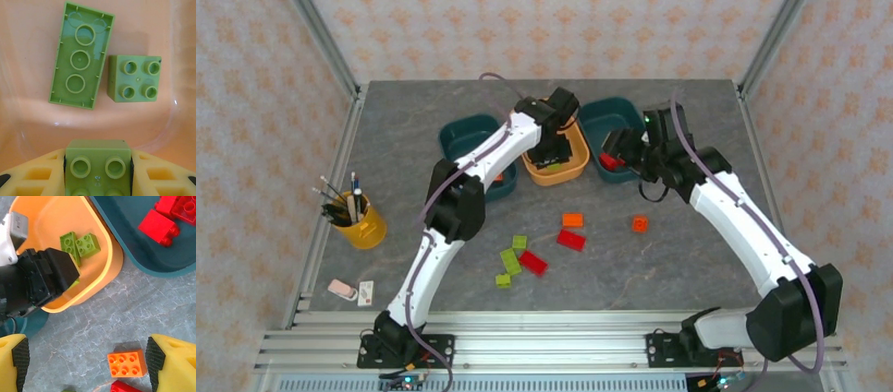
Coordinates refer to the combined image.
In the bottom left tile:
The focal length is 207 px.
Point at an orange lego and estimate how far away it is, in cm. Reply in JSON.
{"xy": [127, 363], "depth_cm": 28.5}
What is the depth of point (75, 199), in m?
0.40
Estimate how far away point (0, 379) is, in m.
0.07
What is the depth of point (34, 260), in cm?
22.7
